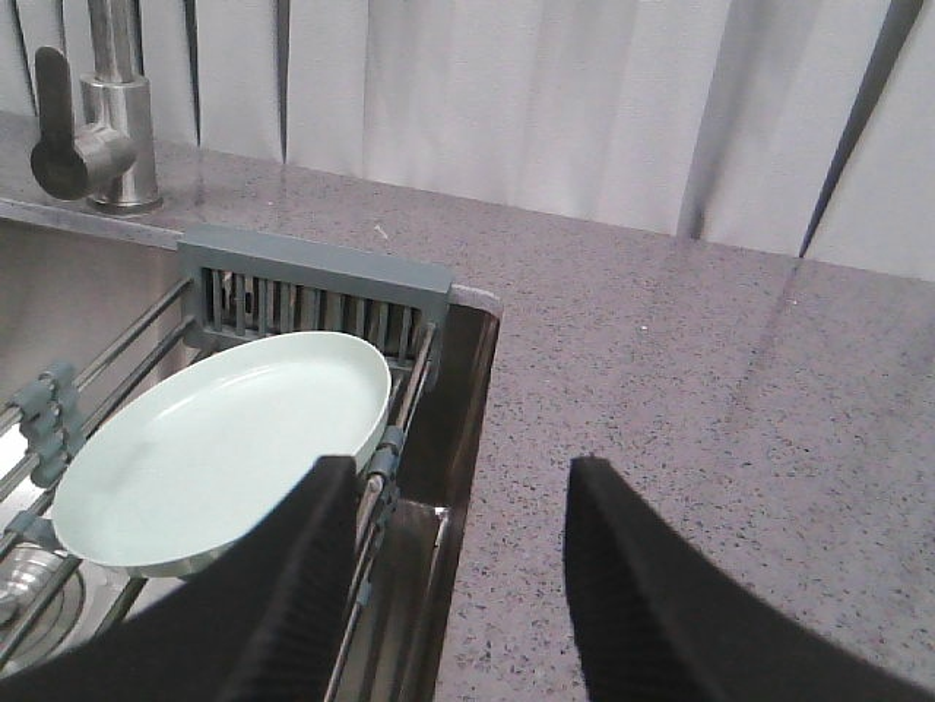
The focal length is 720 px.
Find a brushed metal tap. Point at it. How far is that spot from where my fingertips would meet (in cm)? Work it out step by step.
Where the fingertips would meet: at (468, 506), depth ≈ 12.0 cm
Brushed metal tap: at (102, 161), depth ≈ 48.9 cm
Ahead = object depth - fingertip depth = 48.9 - 12.0 = 36.9 cm
Right of the fingertips ≈ -24.6 cm
Down from the fingertips ≈ -14.1 cm
Distance = √(ahead² + right² + down²) = √(36.9² + (-24.6)² + (-14.1)²) = 46.5 cm
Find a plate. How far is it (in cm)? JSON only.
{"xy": [186, 468], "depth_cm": 40.6}
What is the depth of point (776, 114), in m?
0.598
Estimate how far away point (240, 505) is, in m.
0.369
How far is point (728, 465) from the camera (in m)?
0.380
